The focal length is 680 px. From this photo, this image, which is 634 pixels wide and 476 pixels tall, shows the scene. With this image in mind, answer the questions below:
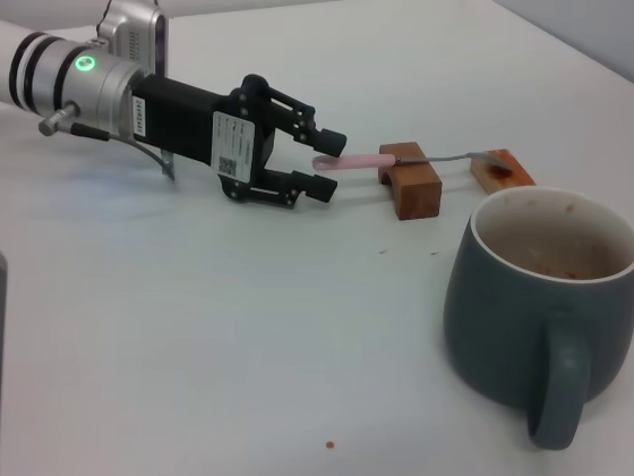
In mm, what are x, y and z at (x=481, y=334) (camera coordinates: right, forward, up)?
(80, 333, -47)

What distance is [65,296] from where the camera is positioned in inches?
16.65

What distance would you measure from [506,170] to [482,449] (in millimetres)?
239

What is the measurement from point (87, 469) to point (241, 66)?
485 mm

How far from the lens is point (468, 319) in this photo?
0.34m

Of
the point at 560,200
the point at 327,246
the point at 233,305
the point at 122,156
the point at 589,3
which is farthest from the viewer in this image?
the point at 589,3

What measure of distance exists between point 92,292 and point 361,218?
188 mm

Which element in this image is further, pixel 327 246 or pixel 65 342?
pixel 327 246

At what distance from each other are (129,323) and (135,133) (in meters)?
0.14

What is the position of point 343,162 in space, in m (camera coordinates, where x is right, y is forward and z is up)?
(0.019, 0.482, 0.053)

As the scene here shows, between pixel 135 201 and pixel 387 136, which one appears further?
pixel 387 136

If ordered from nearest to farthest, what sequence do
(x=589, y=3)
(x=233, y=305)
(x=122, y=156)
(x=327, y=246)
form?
(x=233, y=305), (x=327, y=246), (x=122, y=156), (x=589, y=3)

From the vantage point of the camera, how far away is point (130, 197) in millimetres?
513

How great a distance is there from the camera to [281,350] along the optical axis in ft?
1.26

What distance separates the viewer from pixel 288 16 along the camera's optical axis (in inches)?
33.08

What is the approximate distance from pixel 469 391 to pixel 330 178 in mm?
226

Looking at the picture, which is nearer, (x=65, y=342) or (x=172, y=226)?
(x=65, y=342)

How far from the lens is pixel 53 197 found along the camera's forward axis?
1.677 feet

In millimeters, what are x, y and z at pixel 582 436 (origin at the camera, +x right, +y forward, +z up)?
(130, 337, -97)

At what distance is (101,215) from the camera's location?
493mm

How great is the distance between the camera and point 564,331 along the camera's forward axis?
11.81 inches

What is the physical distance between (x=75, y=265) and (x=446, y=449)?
26.1 centimetres

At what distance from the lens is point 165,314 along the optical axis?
1.340 feet
